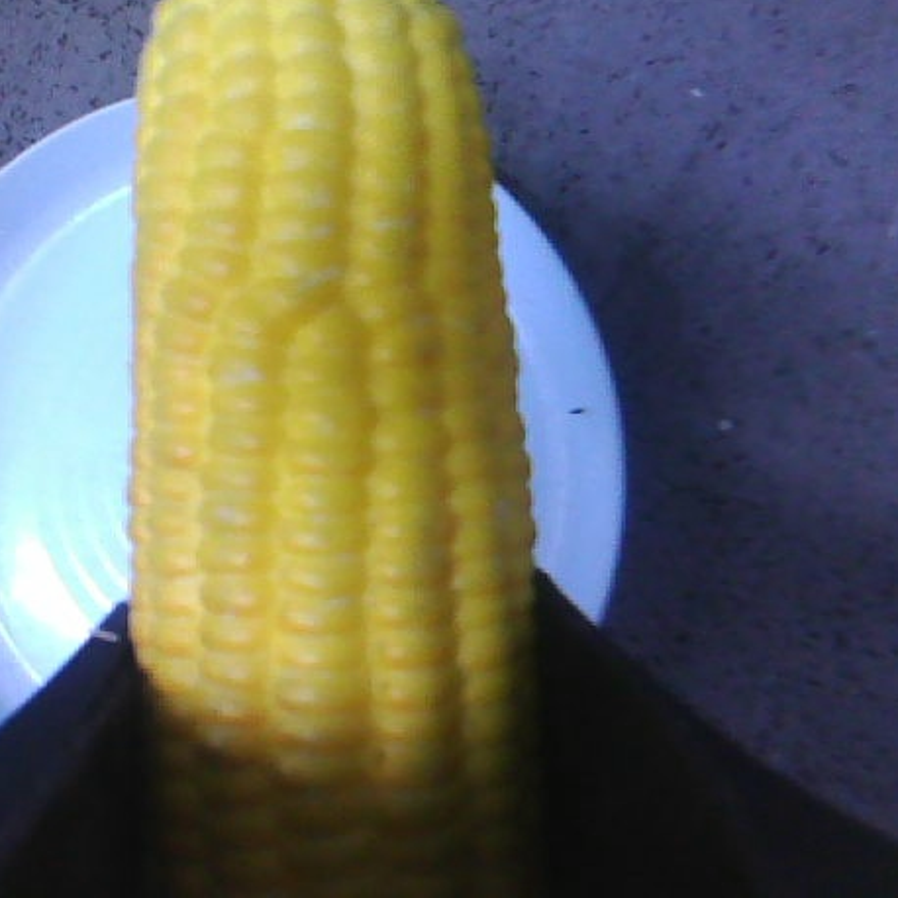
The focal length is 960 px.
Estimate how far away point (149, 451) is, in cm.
9.3
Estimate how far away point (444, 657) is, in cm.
8.6
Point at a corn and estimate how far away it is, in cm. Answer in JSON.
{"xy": [332, 530], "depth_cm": 8.5}
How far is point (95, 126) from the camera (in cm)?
24.5
